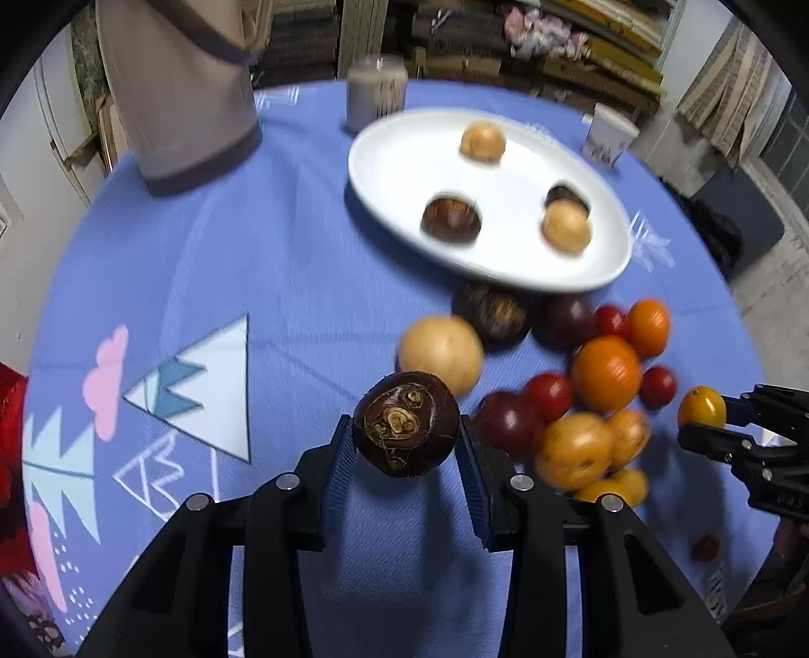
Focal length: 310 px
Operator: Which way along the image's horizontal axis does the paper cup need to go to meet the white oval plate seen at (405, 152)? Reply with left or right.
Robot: Left
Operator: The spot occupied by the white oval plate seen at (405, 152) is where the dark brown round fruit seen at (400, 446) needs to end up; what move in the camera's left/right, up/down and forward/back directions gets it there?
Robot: Right by 1mm, up by 222mm and forward by 157mm
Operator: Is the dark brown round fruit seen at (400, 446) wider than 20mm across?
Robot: Yes
